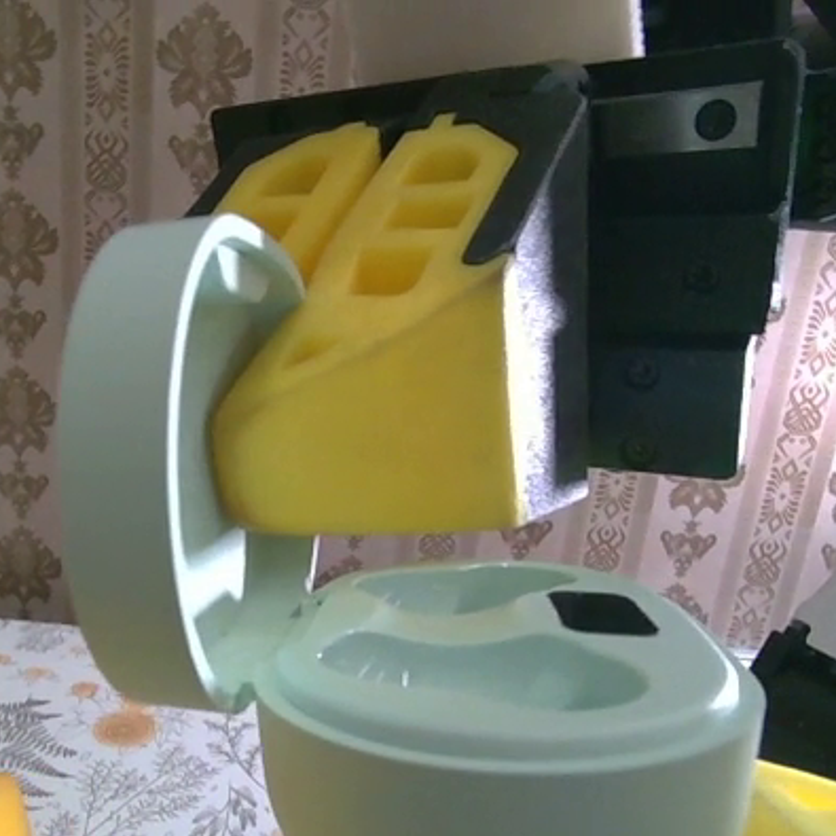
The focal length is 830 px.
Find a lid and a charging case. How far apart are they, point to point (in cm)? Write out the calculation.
Lid: pixel (185, 595), depth: about 5.6 cm
Charging case: pixel (509, 748), depth: about 5.0 cm
Offset across the image: about 2.2 cm
Depth offset = 5.6 - 5.0 = 0.6 cm
Total distance = sqrt(offset across the image^2 + depth offset^2) = sqrt(2.2^2 + 0.6^2) = 2.3 cm
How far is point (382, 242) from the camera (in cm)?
9.9
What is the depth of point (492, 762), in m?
0.05
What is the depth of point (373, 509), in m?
0.09
